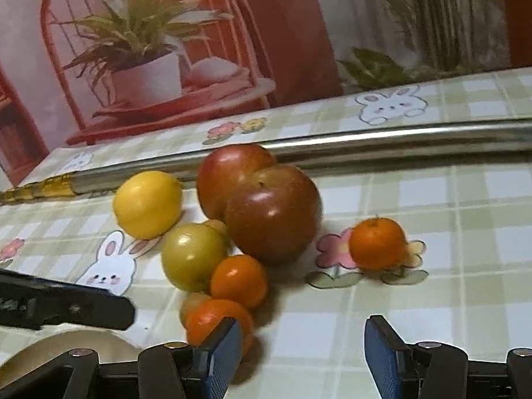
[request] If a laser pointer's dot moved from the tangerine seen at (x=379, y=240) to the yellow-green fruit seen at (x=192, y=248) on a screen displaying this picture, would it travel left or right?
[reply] left
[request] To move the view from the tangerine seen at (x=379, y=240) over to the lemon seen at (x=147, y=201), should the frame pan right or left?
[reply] left
